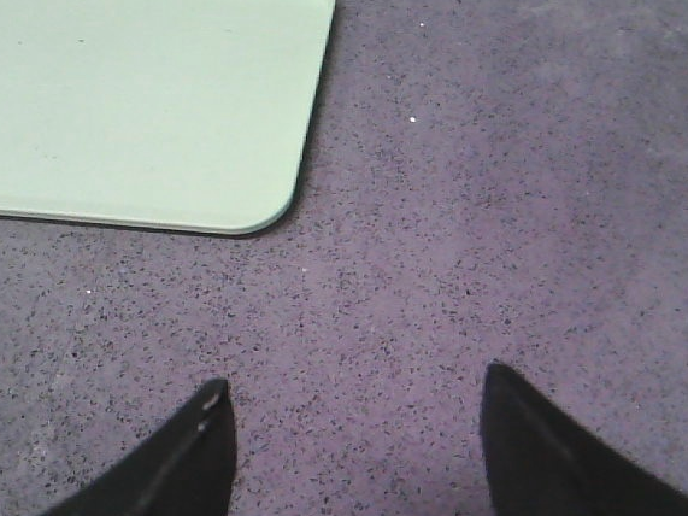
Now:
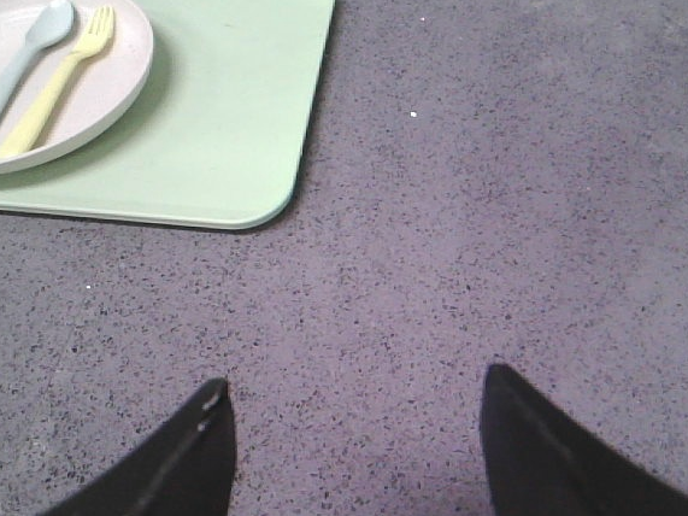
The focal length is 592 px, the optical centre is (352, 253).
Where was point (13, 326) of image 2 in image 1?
[13, 330]
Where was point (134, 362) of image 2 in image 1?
[134, 367]
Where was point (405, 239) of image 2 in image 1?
[405, 244]
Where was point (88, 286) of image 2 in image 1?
[88, 291]
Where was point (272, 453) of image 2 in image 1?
[272, 458]
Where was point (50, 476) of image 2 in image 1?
[49, 481]
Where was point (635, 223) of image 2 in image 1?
[634, 228]
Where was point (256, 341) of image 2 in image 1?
[255, 346]
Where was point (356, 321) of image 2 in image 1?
[355, 326]
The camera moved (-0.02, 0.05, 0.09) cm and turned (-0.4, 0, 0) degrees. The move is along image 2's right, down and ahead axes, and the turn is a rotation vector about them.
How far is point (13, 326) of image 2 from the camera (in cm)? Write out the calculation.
Same point in image 1: (13, 330)
Lens distortion: small
Corrected for the turn = (13, 330) rotated by (0.4, 0, 0) degrees = (13, 326)
Shift in x = 13 - 13 = 0 px, too small to triangulate
Estimated depth ≈ 32.5 cm
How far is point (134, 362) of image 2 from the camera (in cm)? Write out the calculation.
Same point in image 1: (134, 367)
Lens distortion: small
Corrected for the turn = (134, 367) rotated by (0.4, 0, 0) degrees = (134, 363)
Shift in y = 363 - 362 = 1 px, too small to triangulate
Estimated depth ≈ 31.3 cm
